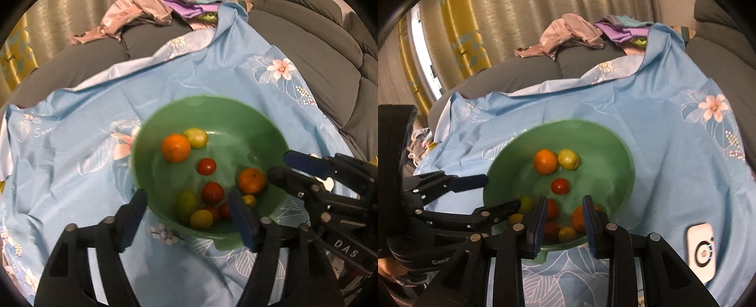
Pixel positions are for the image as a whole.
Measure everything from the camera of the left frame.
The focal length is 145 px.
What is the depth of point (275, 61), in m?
0.401
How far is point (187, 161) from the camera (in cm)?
23.8
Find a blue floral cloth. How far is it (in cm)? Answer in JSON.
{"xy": [71, 142], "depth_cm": 26.4}
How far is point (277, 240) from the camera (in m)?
0.054
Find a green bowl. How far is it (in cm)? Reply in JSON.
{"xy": [236, 104], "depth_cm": 21.6}
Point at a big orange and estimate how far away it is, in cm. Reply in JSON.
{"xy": [176, 148], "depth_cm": 21.4}
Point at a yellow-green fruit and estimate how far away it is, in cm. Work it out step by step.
Location: (196, 138)
Endpoints: (191, 128), (203, 147)
Span in pixels = sqrt((203 - 191)^2 + (147 - 128)^2) = 22 px
Actual span ≈ 3.8 cm
Distance from the camera = focal length * actual span / span in pixels = 145 * 3.8 / 22 = 25.0 cm
